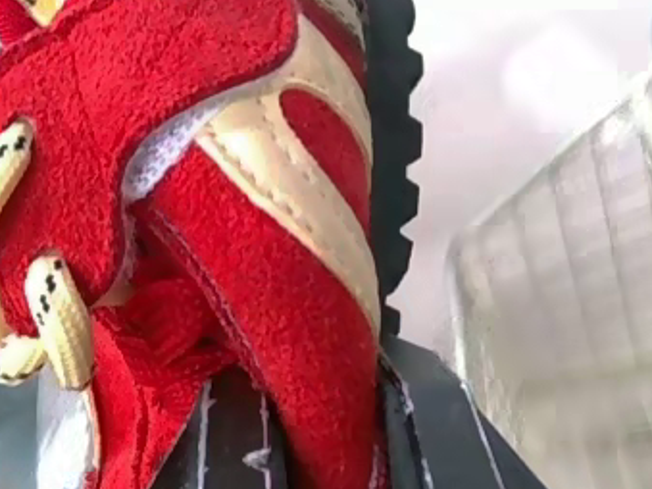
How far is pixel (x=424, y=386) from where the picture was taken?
Roughly 7.4 centimeters
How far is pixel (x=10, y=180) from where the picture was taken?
Roughly 8.6 centimeters
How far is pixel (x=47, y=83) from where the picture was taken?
Roughly 8.6 centimeters
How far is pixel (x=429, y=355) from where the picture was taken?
Roughly 8.1 centimeters
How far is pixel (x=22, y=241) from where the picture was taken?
Roughly 8.8 centimeters
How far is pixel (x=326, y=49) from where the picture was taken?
Roughly 9.1 centimeters
